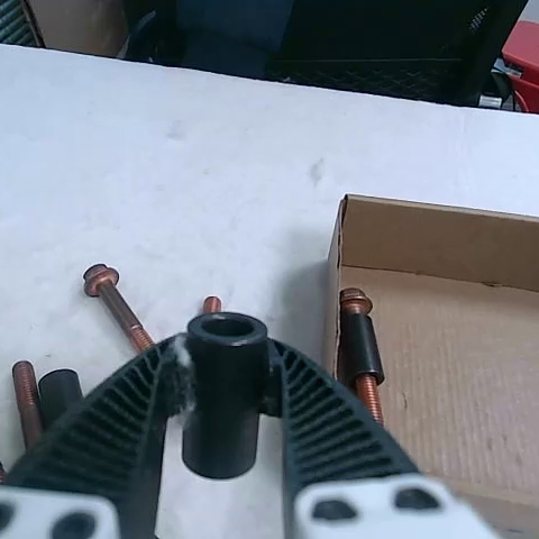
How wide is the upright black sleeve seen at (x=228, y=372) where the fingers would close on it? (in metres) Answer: 0.017 m
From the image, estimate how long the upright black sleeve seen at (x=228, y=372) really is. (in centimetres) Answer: 4.1 cm
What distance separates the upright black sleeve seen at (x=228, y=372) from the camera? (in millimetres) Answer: 116 mm
